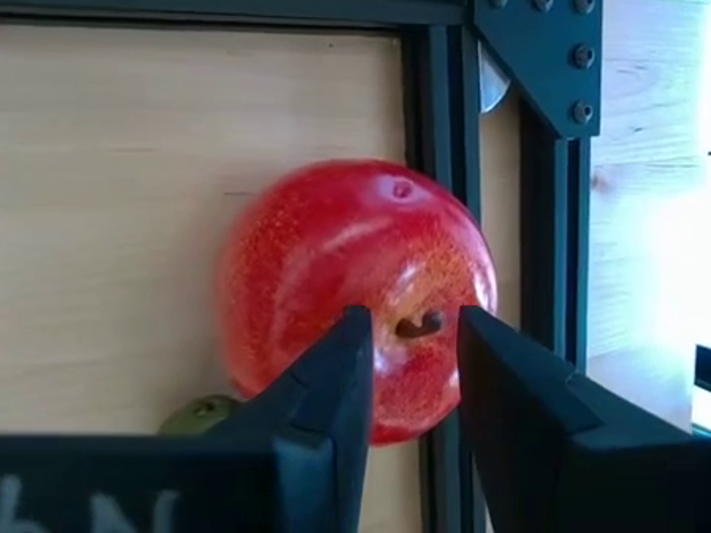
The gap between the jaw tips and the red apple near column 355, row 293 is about 2.0 cm.
